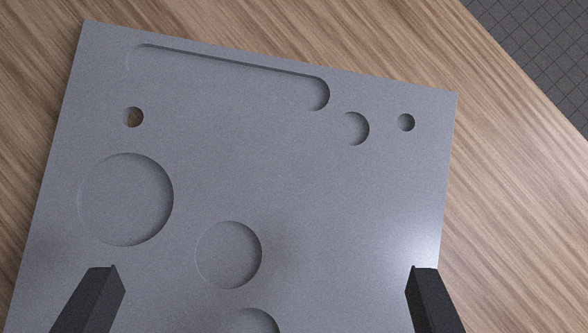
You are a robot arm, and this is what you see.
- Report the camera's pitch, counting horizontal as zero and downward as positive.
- 81°
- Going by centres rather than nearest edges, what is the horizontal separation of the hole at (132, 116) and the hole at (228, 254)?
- 3 in
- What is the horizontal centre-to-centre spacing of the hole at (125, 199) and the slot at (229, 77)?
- 3 in
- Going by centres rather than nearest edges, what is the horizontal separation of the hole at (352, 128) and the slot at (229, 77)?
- 3 in
